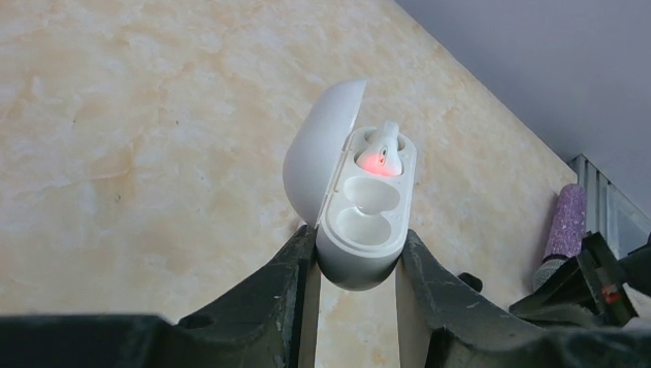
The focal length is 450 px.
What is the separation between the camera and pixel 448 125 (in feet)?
1.96

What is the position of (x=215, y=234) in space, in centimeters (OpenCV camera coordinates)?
(-8.3, 3.8, 34.5)

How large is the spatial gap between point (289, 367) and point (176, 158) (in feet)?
1.01

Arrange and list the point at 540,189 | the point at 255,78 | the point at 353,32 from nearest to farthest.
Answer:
the point at 255,78
the point at 353,32
the point at 540,189

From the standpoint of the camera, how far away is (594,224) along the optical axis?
0.66 m

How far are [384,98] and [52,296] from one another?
404 mm

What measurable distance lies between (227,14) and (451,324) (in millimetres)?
474

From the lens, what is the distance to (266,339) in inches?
2.53

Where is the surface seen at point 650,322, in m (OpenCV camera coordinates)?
(0.213, 0.091, 0.275)

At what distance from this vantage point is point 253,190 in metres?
0.38

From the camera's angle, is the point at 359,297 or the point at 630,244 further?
the point at 630,244

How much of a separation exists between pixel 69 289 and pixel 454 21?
68.8cm

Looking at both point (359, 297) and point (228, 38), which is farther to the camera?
point (228, 38)

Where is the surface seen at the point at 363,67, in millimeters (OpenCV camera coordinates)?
(49, -148, 563)

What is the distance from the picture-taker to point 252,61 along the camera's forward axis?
1.525 feet

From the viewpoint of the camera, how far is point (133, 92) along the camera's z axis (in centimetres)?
37.4

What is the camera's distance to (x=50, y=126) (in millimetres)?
325

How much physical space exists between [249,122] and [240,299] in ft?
1.14

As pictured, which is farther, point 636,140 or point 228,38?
point 636,140

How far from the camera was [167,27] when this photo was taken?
429mm

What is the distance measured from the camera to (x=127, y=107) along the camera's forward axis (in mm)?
363

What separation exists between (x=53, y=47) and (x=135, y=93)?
67mm

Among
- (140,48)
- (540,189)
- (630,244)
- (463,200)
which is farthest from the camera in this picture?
(630,244)
